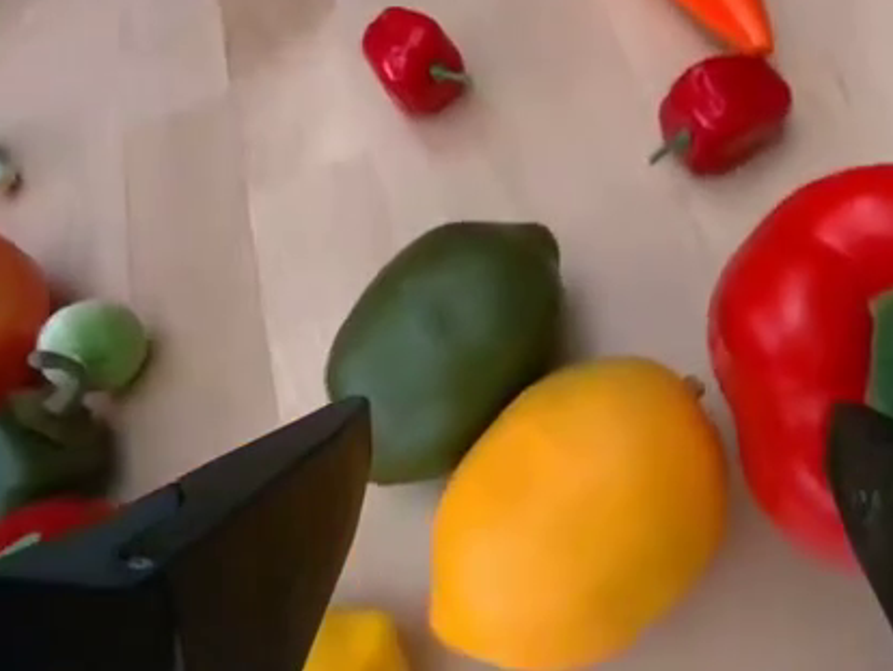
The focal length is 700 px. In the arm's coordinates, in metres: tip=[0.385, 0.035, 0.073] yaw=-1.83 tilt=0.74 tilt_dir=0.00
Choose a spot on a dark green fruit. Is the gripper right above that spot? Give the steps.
Dark green fruit: pixel (449, 335)
Going straight down, the gripper lands at: (630, 453)
Offset right in the image ≈ -0.042 m
Offset up in the image ≈ 0.030 m
Image right, in the arm's axes = (cos(yaw), sin(yaw)) = (cos(-1.83), sin(-1.83)) = (-0.256, -0.967)
Image up, in the arm's axes = (-sin(yaw), cos(yaw)) = (0.967, -0.256)
Move = offset right · image right + offset up · image up = -0.042 · (-0.256, -0.967) + 0.030 · (0.967, -0.256) = (0.040, 0.033) m
Target = tip + move = (0.385, 0.035) + (0.040, 0.033) = (0.425, 0.068) m
Length of the move = √(0.040² + 0.033²) = 0.052 m
Lined up (within 0.02 m)? 0.052 ≥ 0.02, so no
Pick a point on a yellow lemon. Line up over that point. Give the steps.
Yellow lemon: pixel (579, 529)
Going straight down, the gripper lands at: (630, 453)
Offset right in the image ≈ -0.010 m
Offset up in the image ≈ -0.015 m
Image right, in the arm's axes = (cos(yaw), sin(yaw)) = (cos(-1.83), sin(-1.83)) = (-0.256, -0.967)
Image up, in the arm's axes = (-sin(yaw), cos(yaw)) = (0.967, -0.256)
Move = offset right · image right + offset up · image up = -0.010 · (-0.256, -0.967) + (-0.015) · (0.967, -0.256) = (-0.012, 0.014) m
Target = tip + move = (0.385, 0.035) + (-0.012, 0.014) = (0.373, 0.049) m
Length of the move = √((-0.012)² + 0.014²) = 0.018 m
Lined up to begin with (within 0.02 m)? 0.018 < 0.02, so yes
